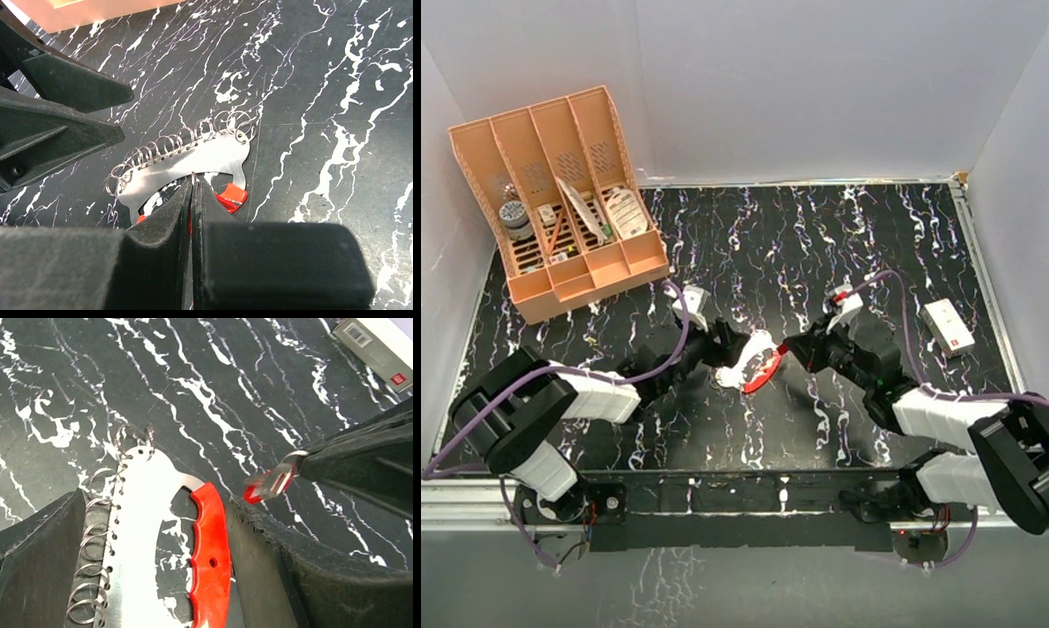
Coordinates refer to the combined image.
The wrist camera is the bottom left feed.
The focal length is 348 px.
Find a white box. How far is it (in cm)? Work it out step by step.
Position in the image: (380, 339)
Edges: (366, 365), (399, 329)
Size in pixels = sqrt((399 - 366)^2 + (365 - 329)^2) = 49 px
Actual size ≈ 5.9 cm
Distance = focal length * actual size / size in pixels = 348 * 5.9 / 49 = 41.9 cm
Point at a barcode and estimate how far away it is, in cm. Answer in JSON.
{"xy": [357, 333], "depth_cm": 42.0}
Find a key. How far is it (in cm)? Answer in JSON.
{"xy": [272, 482], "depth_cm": 20.3}
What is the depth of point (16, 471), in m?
0.21
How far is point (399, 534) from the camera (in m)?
0.33
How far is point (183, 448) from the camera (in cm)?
27.1
